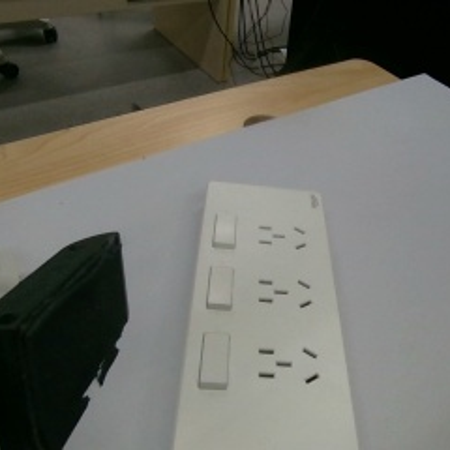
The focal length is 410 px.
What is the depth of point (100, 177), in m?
0.320
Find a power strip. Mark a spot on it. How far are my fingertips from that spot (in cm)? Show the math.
Where the fingertips would meet: pixel (293, 252), depth ≈ 11.4 cm
Power strip: pixel (265, 398), depth ≈ 19.6 cm
Forward = object depth - fingertip depth = 19.6 - 11.4 = 8.2 cm
Right of the fingertips ≈ -0.7 cm
Down from the fingertips ≈ 7.6 cm
Straight-line distance = √(forward² + right² + down²) = √(8.2² + (-0.7)² + 7.6²) = 11.2 cm
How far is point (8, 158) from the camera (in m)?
0.351
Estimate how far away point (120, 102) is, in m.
1.521
